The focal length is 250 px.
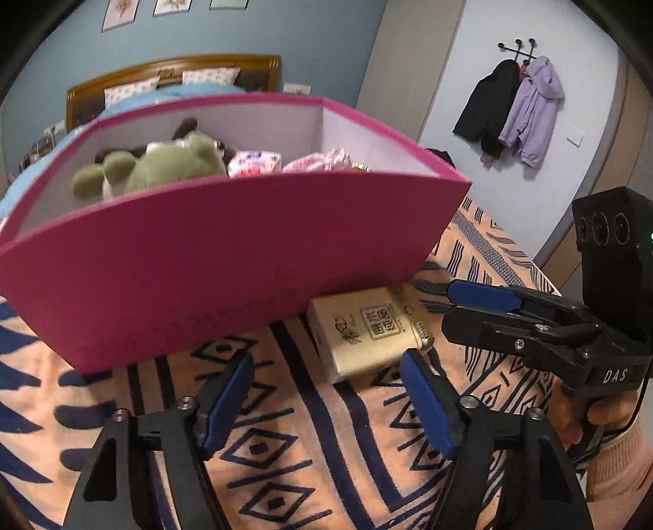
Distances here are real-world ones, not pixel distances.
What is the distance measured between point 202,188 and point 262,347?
0.107 meters

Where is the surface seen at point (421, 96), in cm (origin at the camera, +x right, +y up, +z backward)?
(69.6, 143.1, -137.4)

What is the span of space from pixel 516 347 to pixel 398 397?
84 mm

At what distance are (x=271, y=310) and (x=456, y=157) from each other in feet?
5.734

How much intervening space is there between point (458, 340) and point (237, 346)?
0.129 meters

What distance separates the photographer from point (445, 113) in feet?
4.241

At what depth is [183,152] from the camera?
93 millimetres

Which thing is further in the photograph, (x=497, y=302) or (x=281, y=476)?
(x=497, y=302)

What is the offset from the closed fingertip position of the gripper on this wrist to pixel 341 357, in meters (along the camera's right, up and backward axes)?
(0.008, -0.004, -0.005)

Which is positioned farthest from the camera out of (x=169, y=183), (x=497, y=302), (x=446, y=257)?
(x=446, y=257)

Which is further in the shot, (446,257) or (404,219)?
(446,257)

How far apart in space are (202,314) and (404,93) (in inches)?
85.54

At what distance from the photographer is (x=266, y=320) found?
0.158 metres

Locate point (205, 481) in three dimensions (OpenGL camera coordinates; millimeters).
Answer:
(-30, -48, -43)

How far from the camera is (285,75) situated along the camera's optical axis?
59.95 inches

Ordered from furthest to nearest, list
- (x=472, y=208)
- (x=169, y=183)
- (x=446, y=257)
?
(x=472, y=208), (x=446, y=257), (x=169, y=183)

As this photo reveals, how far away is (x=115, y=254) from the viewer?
0.222 feet

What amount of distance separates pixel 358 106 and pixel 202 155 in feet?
8.319

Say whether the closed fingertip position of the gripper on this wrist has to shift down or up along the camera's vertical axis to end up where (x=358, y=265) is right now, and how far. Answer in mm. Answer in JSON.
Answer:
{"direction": "up", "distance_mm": 49}

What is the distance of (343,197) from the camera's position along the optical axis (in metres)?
0.108

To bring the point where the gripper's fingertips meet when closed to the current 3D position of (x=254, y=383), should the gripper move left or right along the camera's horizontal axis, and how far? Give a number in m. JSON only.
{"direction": "left", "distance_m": 0.043}

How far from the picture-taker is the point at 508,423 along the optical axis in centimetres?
5.9

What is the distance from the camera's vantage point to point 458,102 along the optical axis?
45.97 inches

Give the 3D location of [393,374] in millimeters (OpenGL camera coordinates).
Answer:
(45, -59, -162)

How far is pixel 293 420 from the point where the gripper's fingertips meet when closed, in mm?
45

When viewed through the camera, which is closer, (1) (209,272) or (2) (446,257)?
(1) (209,272)

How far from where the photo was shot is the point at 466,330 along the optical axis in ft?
0.369
